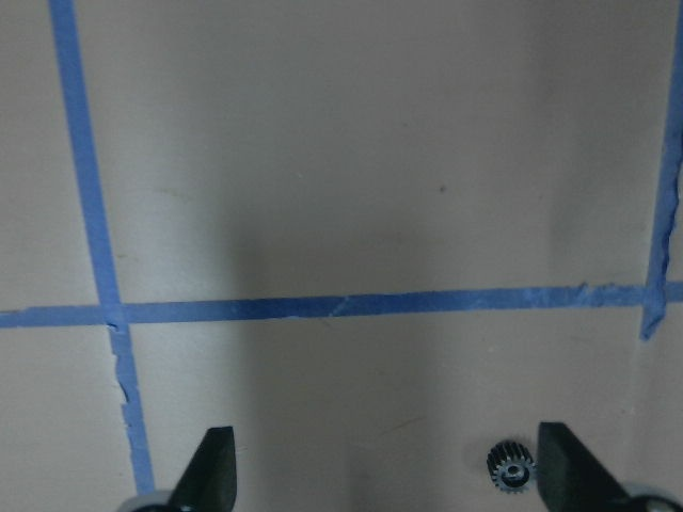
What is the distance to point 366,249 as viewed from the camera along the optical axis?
0.216 m

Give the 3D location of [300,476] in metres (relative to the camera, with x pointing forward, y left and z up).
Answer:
(0.247, 0.022, -0.109)

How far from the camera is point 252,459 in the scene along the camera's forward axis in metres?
0.245

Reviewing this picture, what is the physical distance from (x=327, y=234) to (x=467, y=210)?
61 millimetres

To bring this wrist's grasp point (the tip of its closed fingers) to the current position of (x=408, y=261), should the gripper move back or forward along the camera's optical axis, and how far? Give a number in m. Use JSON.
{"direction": "forward", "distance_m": 0.056}

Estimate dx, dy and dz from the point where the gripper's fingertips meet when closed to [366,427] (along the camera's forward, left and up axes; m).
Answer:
(0.078, 0.002, -0.024)

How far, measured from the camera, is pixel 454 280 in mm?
218

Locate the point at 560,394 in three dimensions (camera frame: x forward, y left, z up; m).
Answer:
(0.230, -0.101, -0.063)

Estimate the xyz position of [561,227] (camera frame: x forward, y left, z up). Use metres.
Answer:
(0.210, -0.092, 0.013)

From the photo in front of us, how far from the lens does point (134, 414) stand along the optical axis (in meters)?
0.241

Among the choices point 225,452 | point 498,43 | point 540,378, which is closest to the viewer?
point 225,452

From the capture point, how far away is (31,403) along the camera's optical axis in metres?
0.241

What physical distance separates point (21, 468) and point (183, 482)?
194mm

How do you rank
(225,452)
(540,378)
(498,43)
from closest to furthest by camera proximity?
(225,452) < (498,43) < (540,378)

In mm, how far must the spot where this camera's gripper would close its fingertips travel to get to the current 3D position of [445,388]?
79

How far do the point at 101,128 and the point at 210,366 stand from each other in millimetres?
115

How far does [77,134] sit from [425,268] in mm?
158

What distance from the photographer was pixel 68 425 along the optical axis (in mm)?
244

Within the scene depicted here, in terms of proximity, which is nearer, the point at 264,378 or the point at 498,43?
the point at 498,43

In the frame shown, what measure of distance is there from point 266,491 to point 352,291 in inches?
4.53

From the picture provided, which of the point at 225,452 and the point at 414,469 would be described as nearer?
the point at 225,452

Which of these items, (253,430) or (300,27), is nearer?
(300,27)

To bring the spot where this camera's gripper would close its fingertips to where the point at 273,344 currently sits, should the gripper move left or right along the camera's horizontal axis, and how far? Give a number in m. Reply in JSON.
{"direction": "left", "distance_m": 0.045}

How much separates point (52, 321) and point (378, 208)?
15.9 centimetres

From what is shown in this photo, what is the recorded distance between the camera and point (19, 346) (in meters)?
0.233

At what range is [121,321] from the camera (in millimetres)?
228

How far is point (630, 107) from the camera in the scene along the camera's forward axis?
19.7 cm
